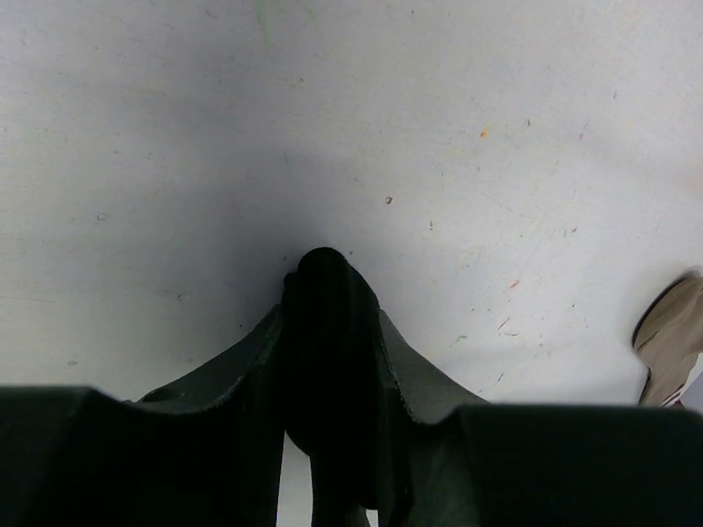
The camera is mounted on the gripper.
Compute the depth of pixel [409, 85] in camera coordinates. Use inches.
5.1 inches or so.
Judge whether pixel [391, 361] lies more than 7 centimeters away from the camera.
Yes
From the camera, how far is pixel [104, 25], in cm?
That's 8.9 centimeters.
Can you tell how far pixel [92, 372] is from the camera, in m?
Around 0.131 meters.
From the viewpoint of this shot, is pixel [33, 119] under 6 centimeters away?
No
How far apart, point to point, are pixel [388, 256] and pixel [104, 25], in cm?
Roughly 11.1 centimeters in a straight line.
